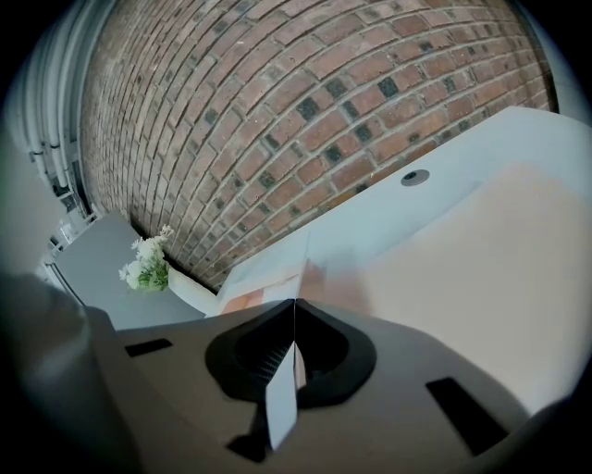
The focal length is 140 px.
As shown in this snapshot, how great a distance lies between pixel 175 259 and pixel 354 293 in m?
1.06

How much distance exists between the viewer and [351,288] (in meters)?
0.17

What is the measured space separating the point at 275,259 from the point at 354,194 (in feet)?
0.94

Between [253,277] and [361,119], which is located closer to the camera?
[361,119]

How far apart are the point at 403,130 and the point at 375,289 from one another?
355 millimetres

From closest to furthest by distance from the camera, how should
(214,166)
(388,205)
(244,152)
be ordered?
(388,205) < (244,152) < (214,166)

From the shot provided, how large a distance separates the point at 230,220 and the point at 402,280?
0.50 meters

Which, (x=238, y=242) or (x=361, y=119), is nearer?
(x=361, y=119)

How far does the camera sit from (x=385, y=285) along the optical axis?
0.462 ft

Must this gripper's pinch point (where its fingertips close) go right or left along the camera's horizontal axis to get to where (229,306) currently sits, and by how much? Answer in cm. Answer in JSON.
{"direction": "left", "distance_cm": 11.9}

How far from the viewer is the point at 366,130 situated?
10.03 inches

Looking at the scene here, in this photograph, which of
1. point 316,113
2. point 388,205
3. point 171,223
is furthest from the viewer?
point 171,223

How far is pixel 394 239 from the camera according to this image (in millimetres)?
177

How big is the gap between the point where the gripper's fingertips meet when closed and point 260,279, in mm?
130

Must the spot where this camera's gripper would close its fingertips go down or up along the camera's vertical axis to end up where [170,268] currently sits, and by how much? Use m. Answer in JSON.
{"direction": "down", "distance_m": 0.053}

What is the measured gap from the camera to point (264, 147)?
1.035 ft

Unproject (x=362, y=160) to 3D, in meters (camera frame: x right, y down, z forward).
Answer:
(0.160, -0.177, 0.298)

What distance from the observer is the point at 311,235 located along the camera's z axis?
1.164ft

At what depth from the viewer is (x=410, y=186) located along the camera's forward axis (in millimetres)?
216

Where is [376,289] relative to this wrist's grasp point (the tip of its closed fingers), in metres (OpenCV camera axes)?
(0.101, 0.013, 0.039)

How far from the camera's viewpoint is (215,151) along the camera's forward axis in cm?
33.2

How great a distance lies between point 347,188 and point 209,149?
40.3 centimetres

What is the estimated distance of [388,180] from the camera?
280mm

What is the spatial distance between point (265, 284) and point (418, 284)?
0.20 m

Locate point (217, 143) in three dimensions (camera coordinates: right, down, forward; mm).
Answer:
(-216, -250, 317)

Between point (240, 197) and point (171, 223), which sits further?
point (171, 223)

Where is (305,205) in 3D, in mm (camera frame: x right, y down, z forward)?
(28, -80, 396)
